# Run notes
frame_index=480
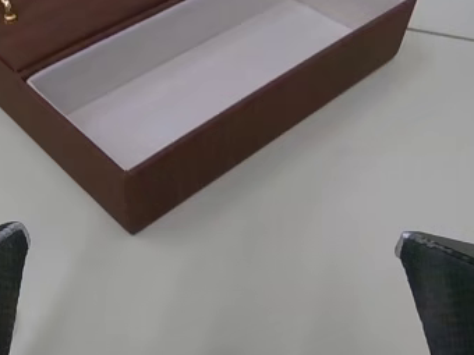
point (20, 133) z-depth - 222 millimeters.
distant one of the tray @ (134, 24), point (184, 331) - The tray @ (134, 24).
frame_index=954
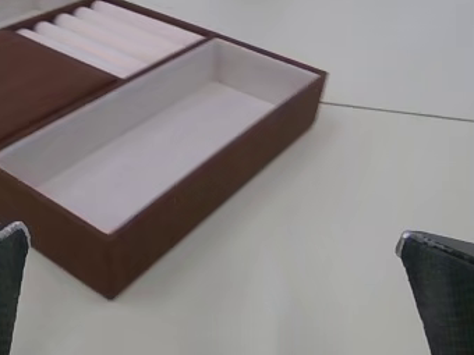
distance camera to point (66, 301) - 188 millimeters.
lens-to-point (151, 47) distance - 304 millimeters.
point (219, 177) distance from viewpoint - 230 millimeters.
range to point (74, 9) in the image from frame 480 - 237 millimeters.
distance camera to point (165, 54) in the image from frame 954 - 300 millimeters.
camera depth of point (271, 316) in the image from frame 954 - 195 millimeters.
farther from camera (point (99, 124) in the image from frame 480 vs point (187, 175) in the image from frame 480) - Point (99, 124) in the image from frame 480.
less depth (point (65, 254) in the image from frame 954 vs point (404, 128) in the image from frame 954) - Point (65, 254) in the image from frame 954.
